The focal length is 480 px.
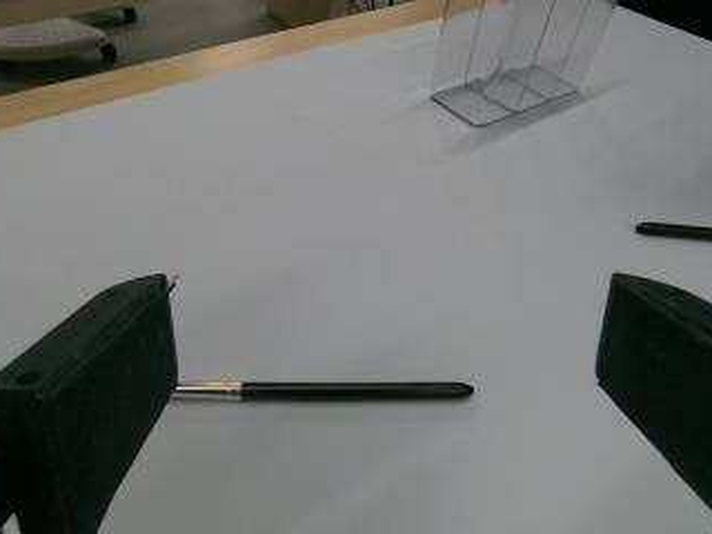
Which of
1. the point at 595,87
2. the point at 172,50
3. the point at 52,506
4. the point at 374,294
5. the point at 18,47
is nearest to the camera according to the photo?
the point at 52,506

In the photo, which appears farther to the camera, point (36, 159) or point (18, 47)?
point (18, 47)

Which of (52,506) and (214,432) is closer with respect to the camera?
(52,506)

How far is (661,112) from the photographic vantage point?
1.331 feet

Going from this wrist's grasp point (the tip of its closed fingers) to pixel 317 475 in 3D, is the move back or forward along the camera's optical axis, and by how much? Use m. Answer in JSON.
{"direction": "forward", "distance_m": 0.078}

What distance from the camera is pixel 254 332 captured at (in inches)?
9.26

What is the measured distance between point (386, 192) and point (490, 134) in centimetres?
11.1

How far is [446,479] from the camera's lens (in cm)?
19.4

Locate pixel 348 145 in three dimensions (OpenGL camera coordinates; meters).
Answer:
(-0.006, 0.087, -0.347)

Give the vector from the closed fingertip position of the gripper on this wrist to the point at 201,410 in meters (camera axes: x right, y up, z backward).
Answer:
(-0.072, -0.055, -0.092)

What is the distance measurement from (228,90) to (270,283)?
0.212 m

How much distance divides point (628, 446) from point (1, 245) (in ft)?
1.089

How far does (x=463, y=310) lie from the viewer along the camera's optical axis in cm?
25.3

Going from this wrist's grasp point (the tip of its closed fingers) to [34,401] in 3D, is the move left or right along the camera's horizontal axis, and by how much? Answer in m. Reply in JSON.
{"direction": "left", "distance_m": 0.044}

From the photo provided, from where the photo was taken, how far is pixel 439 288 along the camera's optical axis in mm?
262

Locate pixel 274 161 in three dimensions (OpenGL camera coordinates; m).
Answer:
(-0.056, 0.073, -0.330)

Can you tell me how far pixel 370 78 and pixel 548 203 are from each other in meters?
0.193

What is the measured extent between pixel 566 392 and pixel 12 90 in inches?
72.45

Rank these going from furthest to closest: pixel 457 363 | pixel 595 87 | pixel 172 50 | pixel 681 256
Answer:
1. pixel 172 50
2. pixel 595 87
3. pixel 681 256
4. pixel 457 363

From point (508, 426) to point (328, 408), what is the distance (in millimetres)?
78

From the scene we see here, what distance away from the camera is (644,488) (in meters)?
0.197

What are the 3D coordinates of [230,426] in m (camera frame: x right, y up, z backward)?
(-0.053, -0.067, -0.202)

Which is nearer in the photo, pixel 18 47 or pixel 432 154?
pixel 432 154

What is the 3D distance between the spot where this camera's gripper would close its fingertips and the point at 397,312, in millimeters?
137

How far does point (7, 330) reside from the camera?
226mm

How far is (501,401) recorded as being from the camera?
0.720 feet

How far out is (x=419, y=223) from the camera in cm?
29.6
